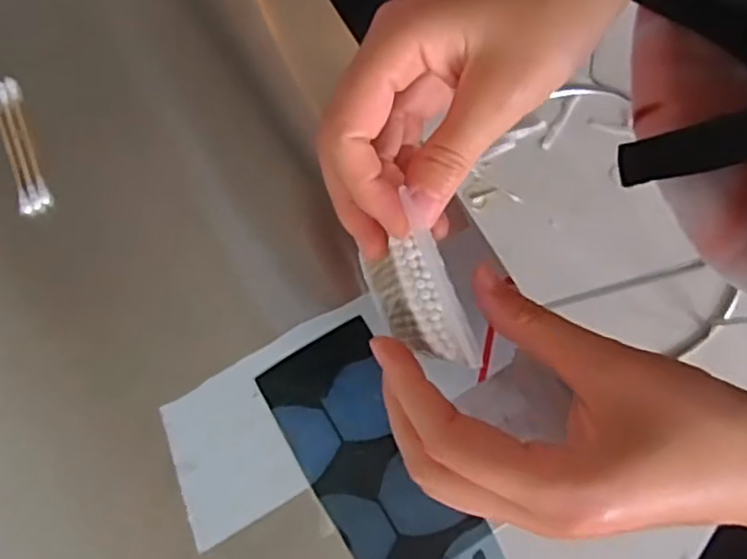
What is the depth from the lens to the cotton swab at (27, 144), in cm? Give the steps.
Opposite edges: (9, 76), (47, 209)
Real size across the line of sight ~ 7.2 cm
Apparent size = sqrt((47 - 9)**2 + (209 - 76)**2) = 138 px
Focal length ~ 660 px
Depth = focal length * real size / apparent size = 660 * 7.2 / 138 = 34.4 cm
